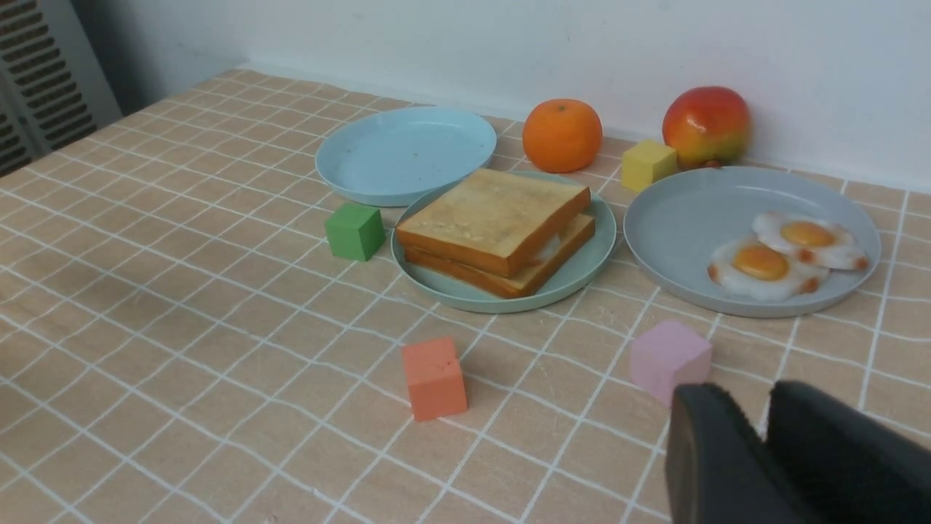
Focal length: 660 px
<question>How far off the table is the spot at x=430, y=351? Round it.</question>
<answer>3 cm</answer>
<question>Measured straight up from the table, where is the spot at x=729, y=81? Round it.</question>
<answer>6 cm</answer>
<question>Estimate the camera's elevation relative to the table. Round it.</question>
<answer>33 cm</answer>
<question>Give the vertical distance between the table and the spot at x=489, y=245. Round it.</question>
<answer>4 cm</answer>
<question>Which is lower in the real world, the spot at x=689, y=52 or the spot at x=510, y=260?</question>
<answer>the spot at x=510, y=260</answer>
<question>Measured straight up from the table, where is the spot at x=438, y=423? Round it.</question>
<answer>0 cm</answer>
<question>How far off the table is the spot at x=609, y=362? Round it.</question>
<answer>0 cm</answer>
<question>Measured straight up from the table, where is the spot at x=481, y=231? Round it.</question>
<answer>4 cm</answer>
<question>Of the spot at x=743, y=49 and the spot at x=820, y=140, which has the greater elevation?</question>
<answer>the spot at x=743, y=49</answer>
